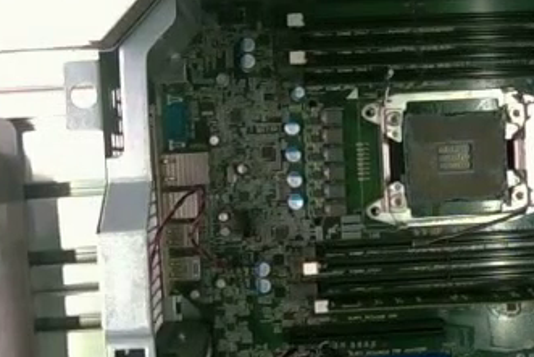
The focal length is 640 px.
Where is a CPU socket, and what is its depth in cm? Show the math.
Location: (458, 163)
Endpoints: (510, 89), (516, 210)
Size in the image = √((516 − 510)² + (210 − 89)²) = 121 px
Physical size ≈ 6.8 cm
Distance = focal length × physical size / size in the image = 640 × 6.8 / 121 = 36.0 cm
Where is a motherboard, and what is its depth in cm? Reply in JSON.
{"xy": [438, 189], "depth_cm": 35.9}
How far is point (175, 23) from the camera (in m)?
0.225
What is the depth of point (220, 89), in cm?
35.5
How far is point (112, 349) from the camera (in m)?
0.210
